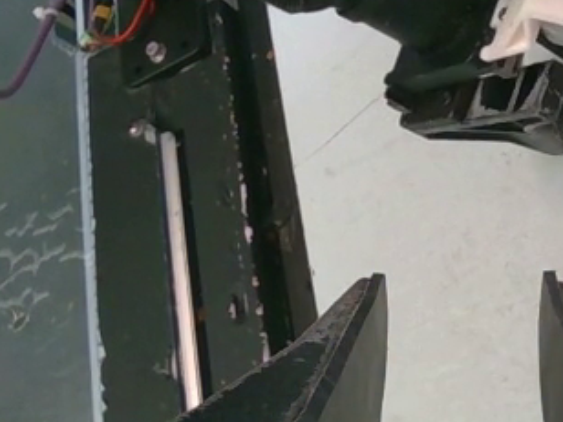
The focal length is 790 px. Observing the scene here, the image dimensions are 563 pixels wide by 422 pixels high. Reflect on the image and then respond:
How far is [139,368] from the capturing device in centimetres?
49.9

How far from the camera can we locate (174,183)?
52.8 cm

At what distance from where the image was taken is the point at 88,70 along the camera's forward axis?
0.609 metres

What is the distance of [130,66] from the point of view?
1.895 feet

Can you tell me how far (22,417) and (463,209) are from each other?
31.7 cm

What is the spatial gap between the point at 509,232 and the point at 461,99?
0.350 ft

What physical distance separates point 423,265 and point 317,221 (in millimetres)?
75

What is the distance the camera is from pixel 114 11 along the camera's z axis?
605mm

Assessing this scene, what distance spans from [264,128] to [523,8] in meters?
0.287

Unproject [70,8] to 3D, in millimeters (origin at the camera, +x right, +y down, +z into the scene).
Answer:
(-153, -154, 646)

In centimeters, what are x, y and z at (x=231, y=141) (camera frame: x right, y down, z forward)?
(-2.8, -4.3, 51.2)

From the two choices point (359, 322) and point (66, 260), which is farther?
point (66, 260)

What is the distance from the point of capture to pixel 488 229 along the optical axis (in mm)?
393

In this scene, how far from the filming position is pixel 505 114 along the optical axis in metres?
0.287

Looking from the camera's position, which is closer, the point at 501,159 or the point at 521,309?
the point at 521,309

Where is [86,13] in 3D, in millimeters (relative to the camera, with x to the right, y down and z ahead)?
(-138, -146, 631)

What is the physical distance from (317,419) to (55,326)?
49.2 centimetres

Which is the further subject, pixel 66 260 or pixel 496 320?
pixel 66 260

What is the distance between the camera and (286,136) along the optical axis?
0.504m

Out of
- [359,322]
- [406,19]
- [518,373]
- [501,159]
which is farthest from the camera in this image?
[501,159]

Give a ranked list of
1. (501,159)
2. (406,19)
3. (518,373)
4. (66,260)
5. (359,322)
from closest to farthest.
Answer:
(359,322) → (406,19) → (518,373) → (501,159) → (66,260)

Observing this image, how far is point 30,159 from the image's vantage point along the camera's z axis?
2.027 feet

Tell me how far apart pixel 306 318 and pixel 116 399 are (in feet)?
0.426
